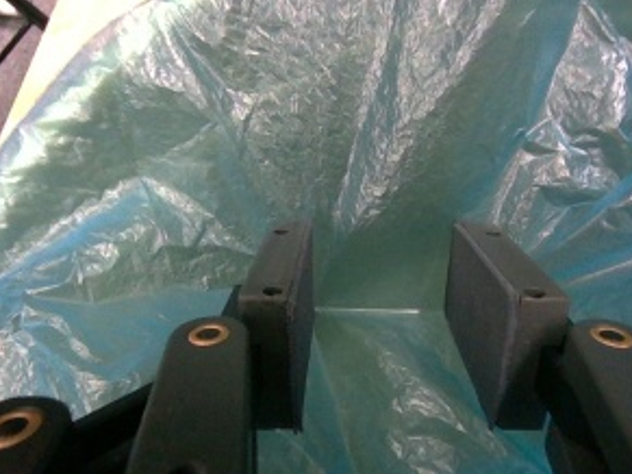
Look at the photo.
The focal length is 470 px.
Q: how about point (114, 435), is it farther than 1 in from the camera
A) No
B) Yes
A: B
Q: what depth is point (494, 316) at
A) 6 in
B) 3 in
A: B
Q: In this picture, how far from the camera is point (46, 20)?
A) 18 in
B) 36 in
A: B
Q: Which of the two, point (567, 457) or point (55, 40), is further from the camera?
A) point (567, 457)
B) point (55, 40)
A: B
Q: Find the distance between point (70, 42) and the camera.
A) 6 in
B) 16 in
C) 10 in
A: B
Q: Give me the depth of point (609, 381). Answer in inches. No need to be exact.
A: 2 in
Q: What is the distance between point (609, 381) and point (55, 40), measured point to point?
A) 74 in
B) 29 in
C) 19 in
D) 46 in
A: C
